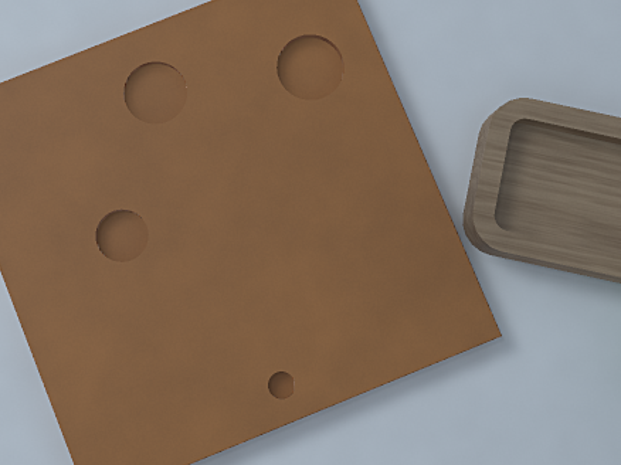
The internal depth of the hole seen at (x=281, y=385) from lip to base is 0.5 centimeters.
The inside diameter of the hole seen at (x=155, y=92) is 2.8 centimeters.
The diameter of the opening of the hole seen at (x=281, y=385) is 1.1 centimeters.
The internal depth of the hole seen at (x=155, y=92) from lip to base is 0.3 centimeters.
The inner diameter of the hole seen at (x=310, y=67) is 2.9 centimeters.
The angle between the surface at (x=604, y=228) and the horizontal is 0°.
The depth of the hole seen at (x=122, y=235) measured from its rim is 0.4 centimeters.
